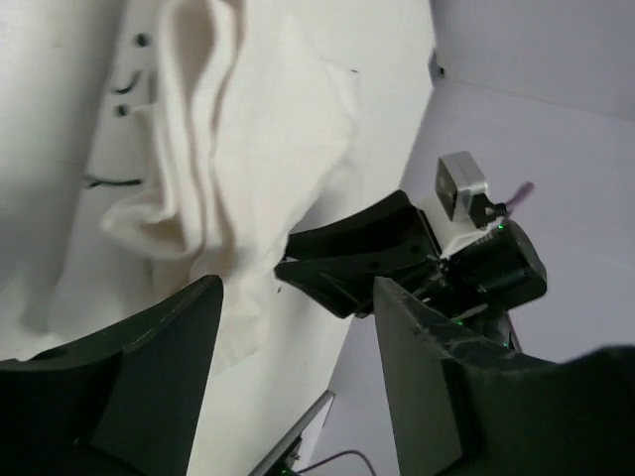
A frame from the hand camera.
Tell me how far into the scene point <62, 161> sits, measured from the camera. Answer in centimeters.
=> 15.4
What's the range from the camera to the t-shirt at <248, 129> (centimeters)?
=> 16.2
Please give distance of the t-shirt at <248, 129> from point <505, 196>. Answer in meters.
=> 0.739
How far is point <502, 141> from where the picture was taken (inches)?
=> 30.3
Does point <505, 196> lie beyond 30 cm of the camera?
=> Yes
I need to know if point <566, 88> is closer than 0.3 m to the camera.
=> No
